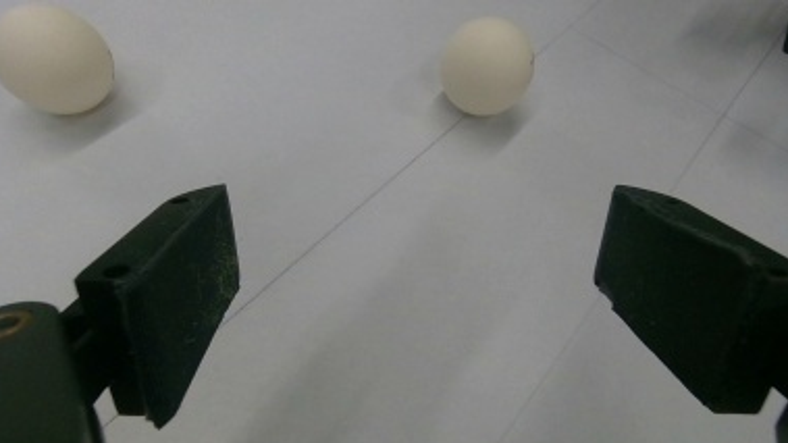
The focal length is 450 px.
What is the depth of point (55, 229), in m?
0.162
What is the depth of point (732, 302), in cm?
6.9
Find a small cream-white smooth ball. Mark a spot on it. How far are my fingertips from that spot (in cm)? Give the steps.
Where the fingertips would meet: at (408, 230), depth ~ 10.8 cm
Small cream-white smooth ball: at (487, 59), depth ~ 18.0 cm
Forward = object depth - fingertip depth = 18.0 - 10.8 = 7.2 cm
Right of the fingertips ~ 3.5 cm
Down from the fingertips ~ -7.2 cm
Distance = sqrt(forward**2 + right**2 + down**2) = sqrt(7.2**2 + 3.5**2 + (-7.2)**2) = 10.8 cm
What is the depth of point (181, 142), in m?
0.187
